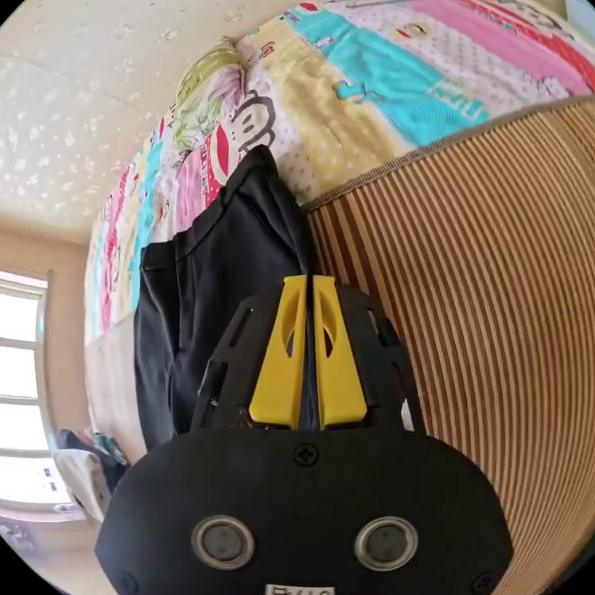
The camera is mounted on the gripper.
Q1. what depth is point [461, 157] at
A1. About 11.0 centimeters.

Q2. what depth is point [417, 283] at
A2. About 12.8 centimeters.

Q3. what depth is point [331, 235] at
A3. About 16.2 centimeters.

